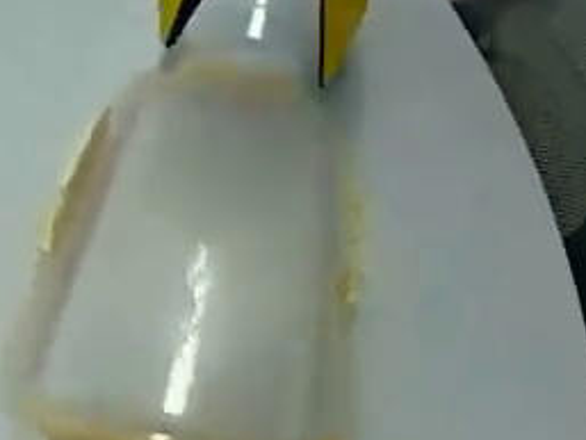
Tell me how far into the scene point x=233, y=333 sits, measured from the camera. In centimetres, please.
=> roughly 16.1 centimetres
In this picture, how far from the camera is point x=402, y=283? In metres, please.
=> roughly 0.190 metres
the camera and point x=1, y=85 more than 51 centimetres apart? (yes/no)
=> no
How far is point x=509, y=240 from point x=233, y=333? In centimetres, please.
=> roughly 14.3 centimetres
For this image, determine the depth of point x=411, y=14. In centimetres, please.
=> roughly 36.6 centimetres
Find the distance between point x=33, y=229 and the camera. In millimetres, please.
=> roughly 169 millimetres
